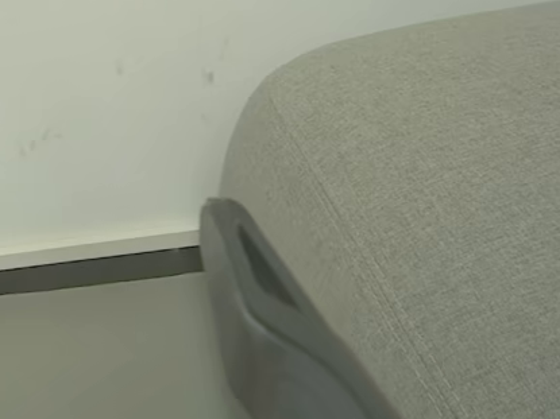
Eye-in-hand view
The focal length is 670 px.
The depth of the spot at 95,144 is 72cm.
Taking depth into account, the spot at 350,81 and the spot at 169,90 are 29cm apart.
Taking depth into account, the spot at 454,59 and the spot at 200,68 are 31cm apart.
